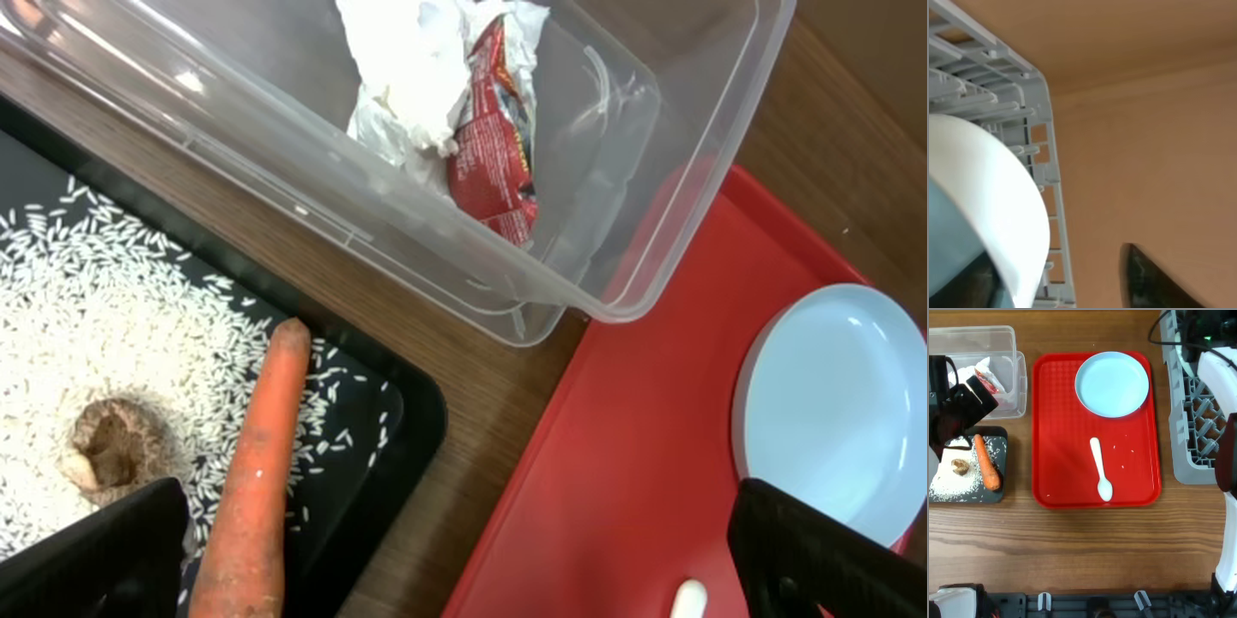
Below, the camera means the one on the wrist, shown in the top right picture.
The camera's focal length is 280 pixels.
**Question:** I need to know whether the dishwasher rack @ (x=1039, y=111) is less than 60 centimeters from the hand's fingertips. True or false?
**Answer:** true

